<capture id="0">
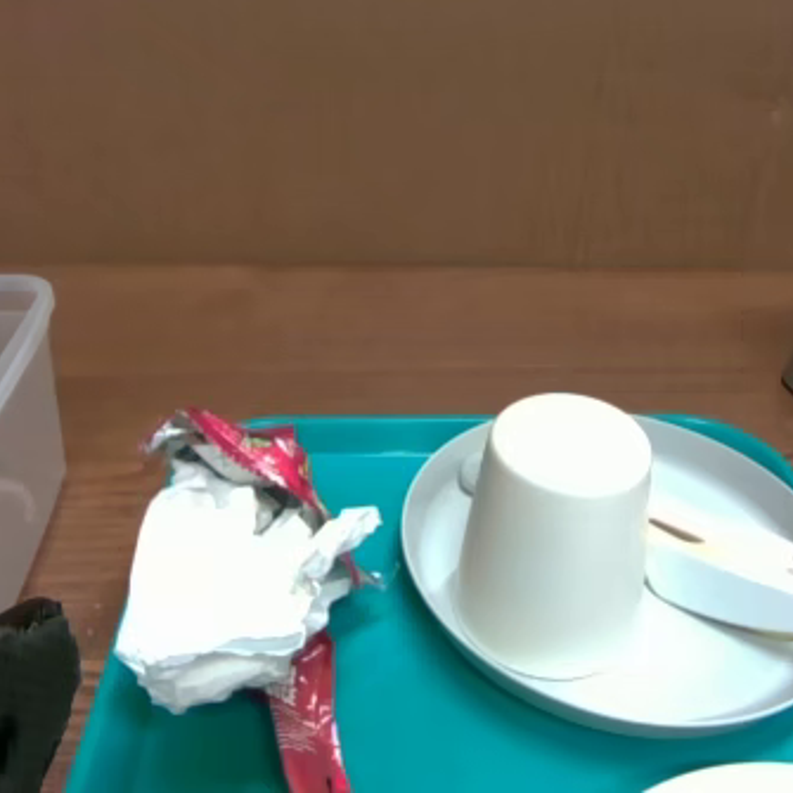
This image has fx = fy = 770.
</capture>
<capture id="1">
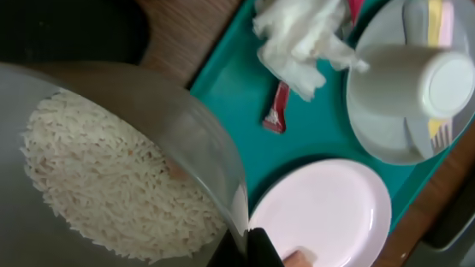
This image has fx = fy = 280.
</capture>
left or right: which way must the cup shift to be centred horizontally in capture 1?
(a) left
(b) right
a
